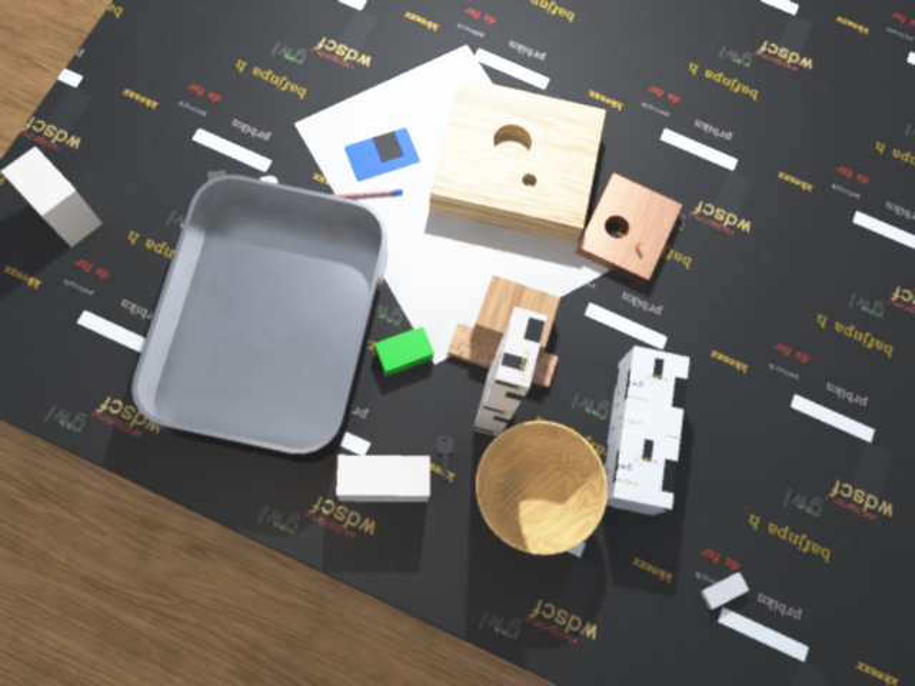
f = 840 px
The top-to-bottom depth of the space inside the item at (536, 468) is 6.6 cm.
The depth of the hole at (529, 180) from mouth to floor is 1.5 cm.
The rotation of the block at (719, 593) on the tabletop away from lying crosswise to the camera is 25 deg.
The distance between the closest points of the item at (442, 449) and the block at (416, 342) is 9.0 cm.
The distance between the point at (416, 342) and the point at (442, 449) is 12.7 cm.
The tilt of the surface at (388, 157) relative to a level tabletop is 0 deg.
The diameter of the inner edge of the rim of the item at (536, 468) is 13.5 cm.
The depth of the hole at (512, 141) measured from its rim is 2.3 cm.
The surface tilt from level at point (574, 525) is 63 deg.
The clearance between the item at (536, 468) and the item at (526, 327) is 0.5 cm.
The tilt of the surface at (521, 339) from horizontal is 0 deg.
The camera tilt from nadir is 17 deg.
